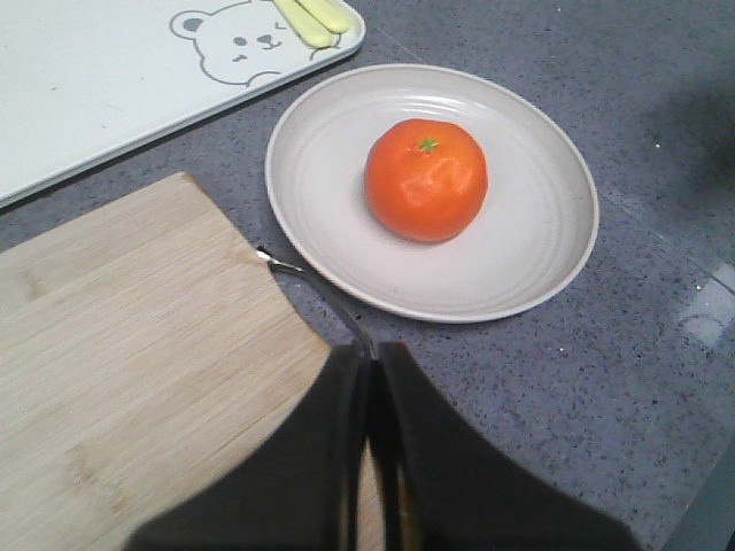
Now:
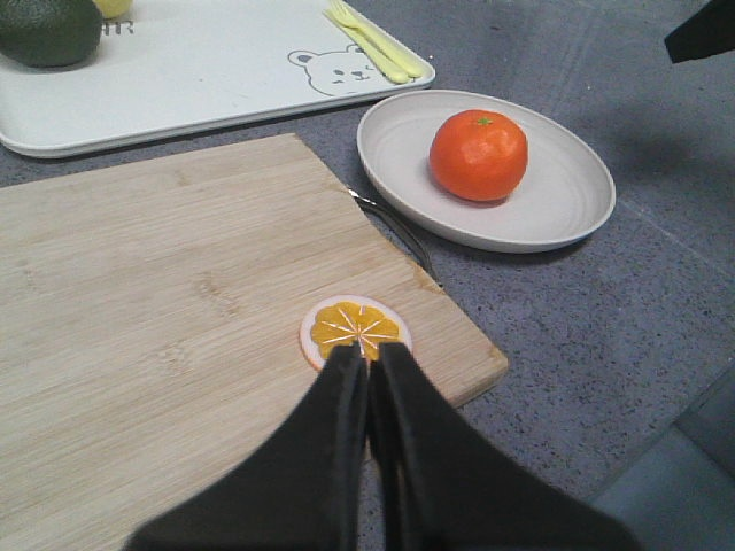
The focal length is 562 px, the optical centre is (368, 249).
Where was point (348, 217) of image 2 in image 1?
[264, 307]
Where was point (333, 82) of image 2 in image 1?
[234, 59]
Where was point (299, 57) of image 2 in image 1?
[185, 24]
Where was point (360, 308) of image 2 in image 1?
hidden
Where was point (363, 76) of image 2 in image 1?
[272, 42]
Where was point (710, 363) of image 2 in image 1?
[713, 433]
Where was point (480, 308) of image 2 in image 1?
hidden
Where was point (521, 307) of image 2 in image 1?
[491, 392]
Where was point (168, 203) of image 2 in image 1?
[17, 333]
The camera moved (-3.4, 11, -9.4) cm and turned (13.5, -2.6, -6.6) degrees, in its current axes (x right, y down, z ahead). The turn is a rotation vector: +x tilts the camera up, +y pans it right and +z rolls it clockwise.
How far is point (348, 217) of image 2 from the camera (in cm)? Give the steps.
Same point in image 1: (264, 307)
Lens distortion: small
Corrected for the turn = (264, 307) rotated by (-13.5, 2.6, 6.6) degrees = (271, 434)
Shift in y = 434 − 217 = 217 px
Pixels from centre = 434 − 249 = 185 px
Depth = (focal length × move down − pixels from centre × move ahead) / shift = (562 × 11 − 185 × (-9.4)) / 217 = (6182 − (-1739)) / 217 = 7921 / 217 = 36.5 cm
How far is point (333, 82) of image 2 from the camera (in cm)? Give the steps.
Same point in image 1: (234, 59)
Lens distortion: small
Corrected for the turn = (234, 59) rotated by (-13.5, 2.6, 6.6) degrees = (281, 187)
Shift in y = 187 − 82 = 105 px
Pixels from centre = 187 − 249 = -62 px
Depth = (focal length × move down − pixels from centre × move ahead) / shift = (562 × 11 − (-62) × (-9.4)) / 105 = (6182 − 582.8) / 105 = 5599.2 / 105 = 53.3 cm
